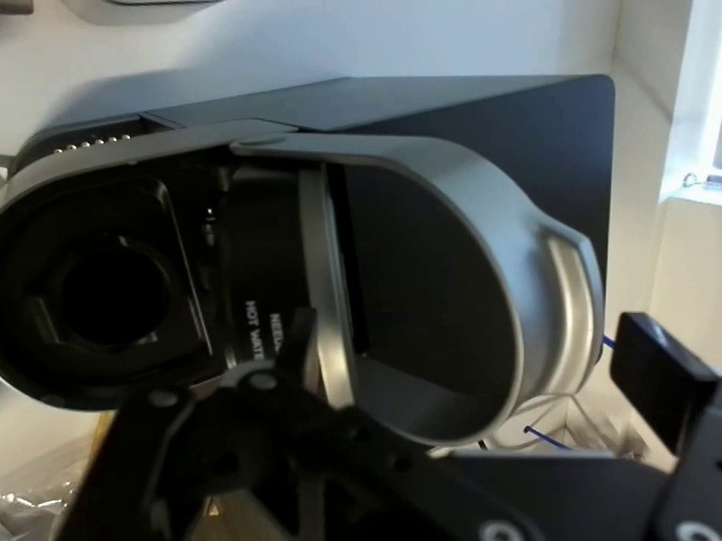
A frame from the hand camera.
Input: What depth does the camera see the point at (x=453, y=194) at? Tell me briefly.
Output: The depth of the point at (x=453, y=194) is 17.6 centimeters.
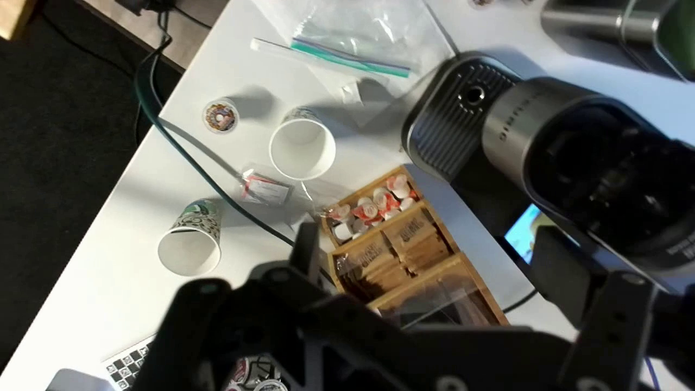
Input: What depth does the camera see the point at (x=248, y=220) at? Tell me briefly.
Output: The depth of the point at (x=248, y=220) is 70.1 centimeters.
